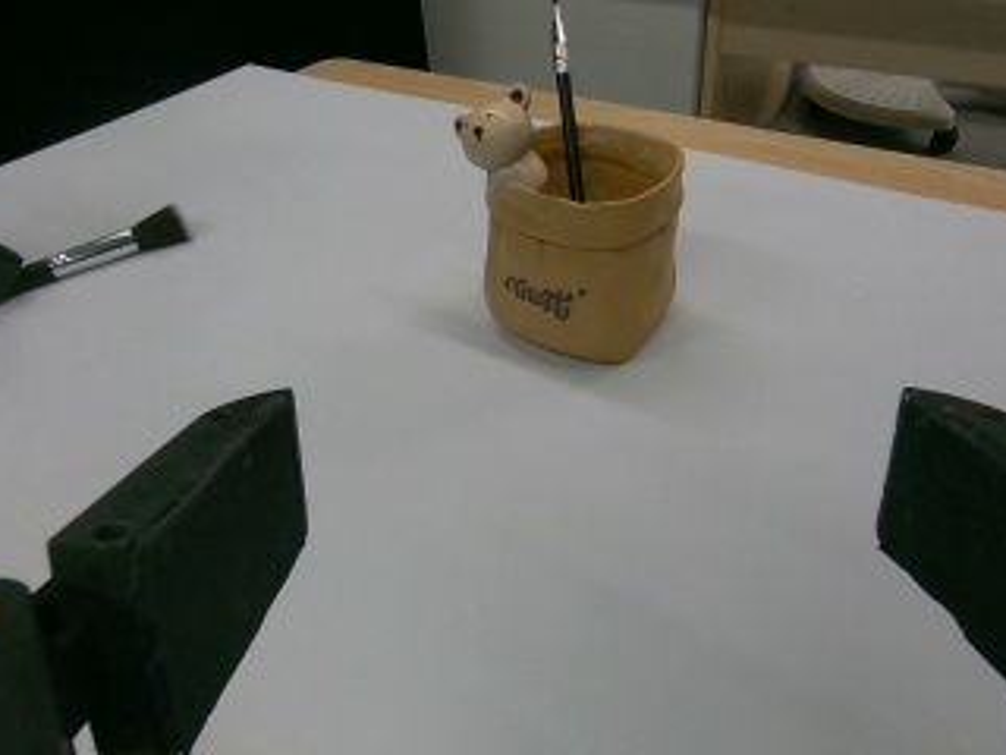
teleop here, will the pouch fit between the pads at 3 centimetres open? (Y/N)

N

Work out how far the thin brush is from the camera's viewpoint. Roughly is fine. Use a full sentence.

Measured from the camera, the thin brush is 29 centimetres away.

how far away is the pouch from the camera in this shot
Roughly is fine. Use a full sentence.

The pouch appears at a camera distance of 25 centimetres.

